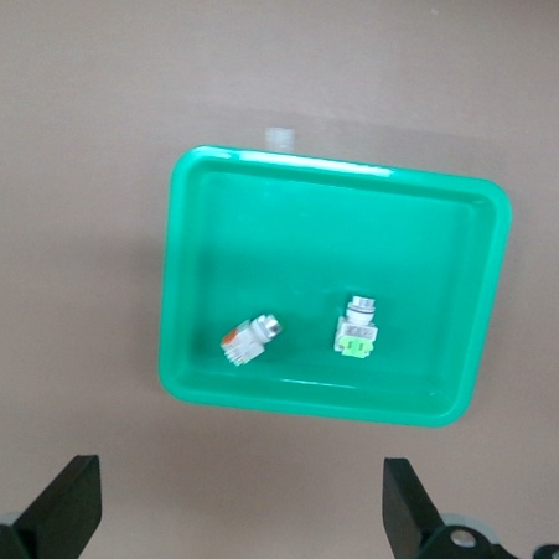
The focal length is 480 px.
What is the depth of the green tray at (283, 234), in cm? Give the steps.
True span ≈ 32.8 cm
Edge pixels: (166, 269), (491, 307)
Span in the image = √((491 − 166)² + (307 − 269)²) = 327 px
Distance = focal length × true span ÷ span in the image = 480 × 32.8 ÷ 327 = 48.1 cm
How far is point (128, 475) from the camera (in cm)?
55.3
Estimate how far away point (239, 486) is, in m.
0.558
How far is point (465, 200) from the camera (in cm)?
47.9
